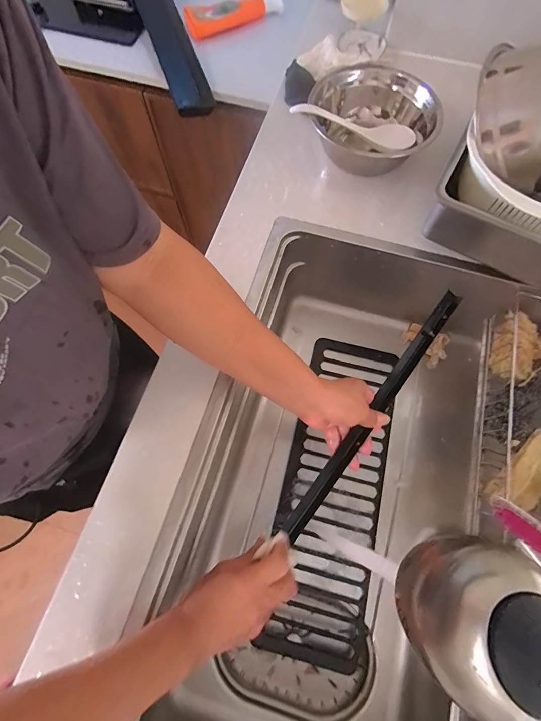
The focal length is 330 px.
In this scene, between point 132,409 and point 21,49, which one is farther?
point 132,409

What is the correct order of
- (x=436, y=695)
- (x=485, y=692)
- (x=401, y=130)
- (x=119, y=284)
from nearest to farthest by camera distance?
(x=485, y=692)
(x=119, y=284)
(x=436, y=695)
(x=401, y=130)

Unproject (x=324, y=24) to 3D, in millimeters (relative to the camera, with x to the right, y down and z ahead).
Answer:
(117, -734, 715)

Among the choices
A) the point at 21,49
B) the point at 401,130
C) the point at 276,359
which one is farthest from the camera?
the point at 401,130

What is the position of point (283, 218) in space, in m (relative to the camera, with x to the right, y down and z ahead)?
(0.021, -0.227, 0.525)

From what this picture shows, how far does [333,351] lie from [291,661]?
51.8 centimetres

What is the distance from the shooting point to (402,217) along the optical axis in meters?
0.528

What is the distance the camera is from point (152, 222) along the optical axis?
0.980 ft

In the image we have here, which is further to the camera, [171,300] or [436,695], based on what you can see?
[436,695]

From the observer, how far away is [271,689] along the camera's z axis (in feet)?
1.608

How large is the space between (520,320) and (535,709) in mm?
554

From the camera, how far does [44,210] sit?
8.79 inches

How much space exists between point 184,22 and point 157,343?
0.749m

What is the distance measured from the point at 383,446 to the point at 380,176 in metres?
0.470

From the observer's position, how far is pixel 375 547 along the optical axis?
538 millimetres

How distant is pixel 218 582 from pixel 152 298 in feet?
1.055

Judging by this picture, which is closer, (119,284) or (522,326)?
(119,284)

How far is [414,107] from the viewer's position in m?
0.541

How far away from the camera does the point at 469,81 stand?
595 millimetres

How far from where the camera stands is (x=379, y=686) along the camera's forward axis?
0.481m

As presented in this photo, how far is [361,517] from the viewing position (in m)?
0.556

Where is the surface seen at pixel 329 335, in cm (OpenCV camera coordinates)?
(11.8, -5.0, 65.9)

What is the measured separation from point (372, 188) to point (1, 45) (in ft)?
1.679
